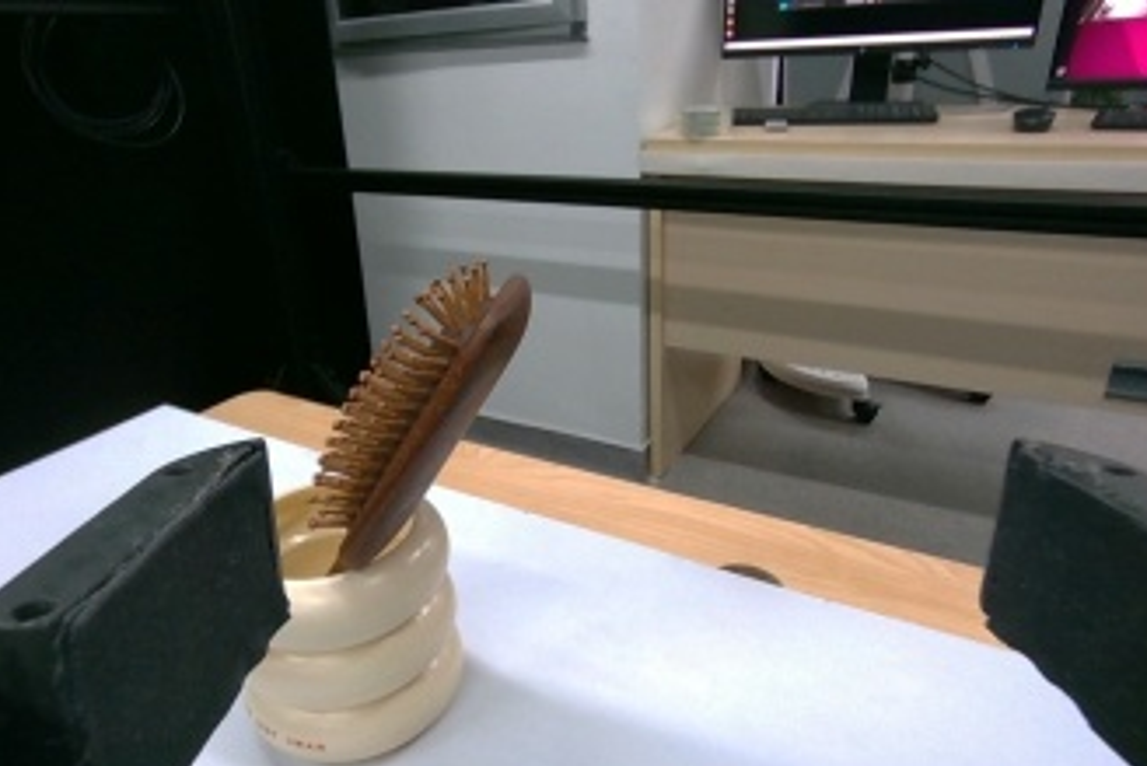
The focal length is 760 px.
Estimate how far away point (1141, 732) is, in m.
0.073
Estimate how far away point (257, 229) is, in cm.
153.7
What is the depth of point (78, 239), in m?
1.372
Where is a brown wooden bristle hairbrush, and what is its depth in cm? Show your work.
Pixel: (424, 383)
Opposite edges: (361, 382), (455, 442)
Apparent size = √((455 − 361)² + (442 − 382)²) = 112 px
Physical size ≈ 4.2 cm
Distance = focal length × physical size / apparent size = 760 × 4.2 / 112 = 28.5 cm
